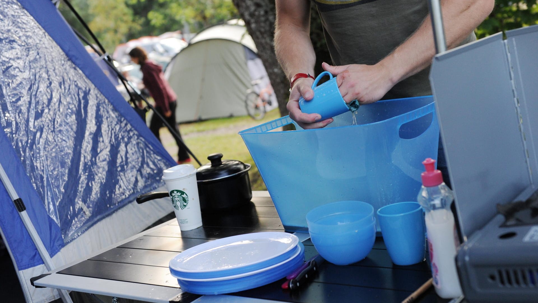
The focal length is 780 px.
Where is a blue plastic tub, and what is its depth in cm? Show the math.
Position in the image: (346, 157)
Endpoints: (262, 177), (438, 136)
Apparent size = sqrt((438 - 262)**2 + (177 - 136)**2) = 181 px
Actual size ~ 34.1 cm
Distance from the camera = focal length * actual size / apparent size = 780 * 34.1 / 181 = 147.0 cm
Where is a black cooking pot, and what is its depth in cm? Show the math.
Position in the image: (217, 185)
Endpoints: (136, 200), (249, 179)
Apparent size = sqrt((249 - 136)**2 + (200 - 179)**2) = 115 px
Actual size ~ 28.4 cm
Distance from the camera = focal length * actual size / apparent size = 780 * 28.4 / 115 = 192.6 cm
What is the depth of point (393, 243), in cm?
132.6
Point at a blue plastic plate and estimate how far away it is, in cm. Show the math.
Position in the image: (234, 255)
Endpoints: (170, 268), (298, 241)
Apparent size = sqrt((298 - 170)**2 + (268 - 241)**2) = 131 px
Actual size ~ 24.3 cm
Distance from the camera = focal length * actual size / apparent size = 780 * 24.3 / 131 = 144.7 cm
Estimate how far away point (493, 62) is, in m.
1.261
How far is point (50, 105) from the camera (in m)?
2.426
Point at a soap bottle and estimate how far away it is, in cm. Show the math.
Position in the image: (440, 231)
Endpoints: (430, 158), (449, 298)
Apparent size = sqrt((449 - 430)**2 + (298 - 158)**2) = 141 px
Actual size ~ 21.9 cm
Distance from the camera = focal length * actual size / apparent size = 780 * 21.9 / 141 = 121.1 cm
